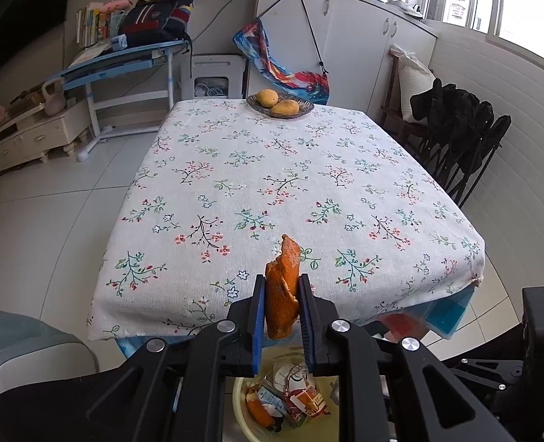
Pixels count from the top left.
**Question:** Which has the larger distance to the camera, the surface at (x=184, y=61) or the surface at (x=297, y=364)?
**Answer:** the surface at (x=184, y=61)

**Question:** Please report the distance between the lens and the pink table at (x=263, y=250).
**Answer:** can't see any pink table

**Question:** Where in the image can you see any table?
**Answer:** (x=280, y=167)

